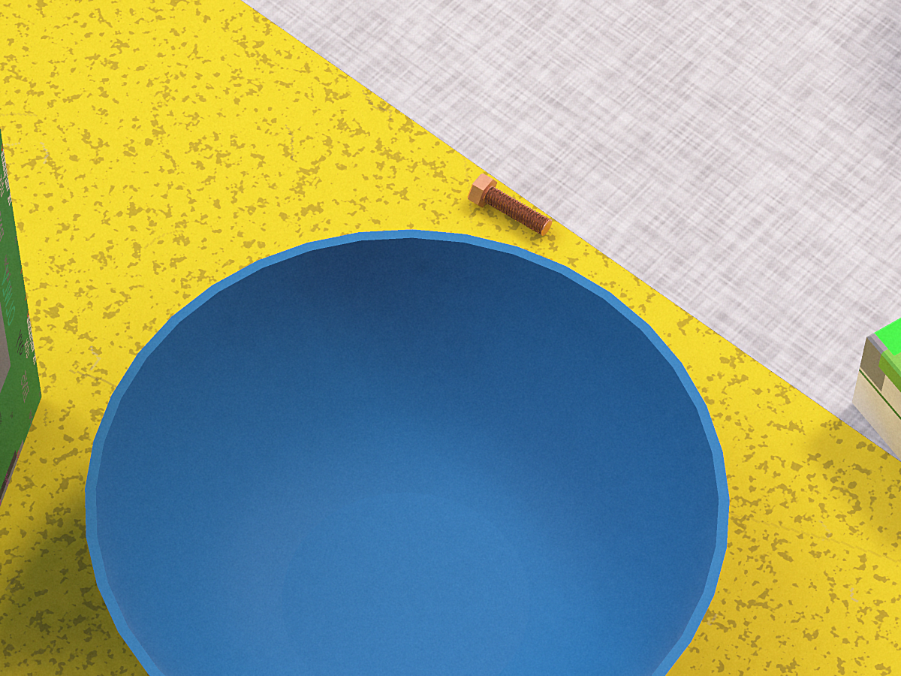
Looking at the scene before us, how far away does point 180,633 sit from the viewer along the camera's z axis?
952 mm

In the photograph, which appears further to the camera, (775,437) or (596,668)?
(775,437)

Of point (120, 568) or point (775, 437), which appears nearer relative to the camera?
point (120, 568)

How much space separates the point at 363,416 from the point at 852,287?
16.2 centimetres

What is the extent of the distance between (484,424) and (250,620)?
0.092m

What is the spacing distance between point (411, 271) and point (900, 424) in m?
0.153

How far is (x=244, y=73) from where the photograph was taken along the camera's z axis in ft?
3.578

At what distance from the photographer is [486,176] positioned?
3.473 feet

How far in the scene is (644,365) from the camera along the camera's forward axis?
967 mm

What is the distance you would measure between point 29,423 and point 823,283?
0.248 metres

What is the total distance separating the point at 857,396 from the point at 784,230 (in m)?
0.068

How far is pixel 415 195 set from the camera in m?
1.065

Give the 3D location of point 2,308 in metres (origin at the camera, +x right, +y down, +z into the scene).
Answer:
(-0.126, -0.008, 0.952)

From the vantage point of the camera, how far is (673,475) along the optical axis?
962 mm

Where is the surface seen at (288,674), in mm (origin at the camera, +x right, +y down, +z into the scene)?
(-46, 96, 966)

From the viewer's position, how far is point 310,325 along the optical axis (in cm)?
99.1

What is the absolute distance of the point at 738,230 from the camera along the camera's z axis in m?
1.060

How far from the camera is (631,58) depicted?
1.096m

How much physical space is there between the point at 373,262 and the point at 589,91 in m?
0.137

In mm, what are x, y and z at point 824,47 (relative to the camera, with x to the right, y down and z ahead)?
(122, -94, 1101)
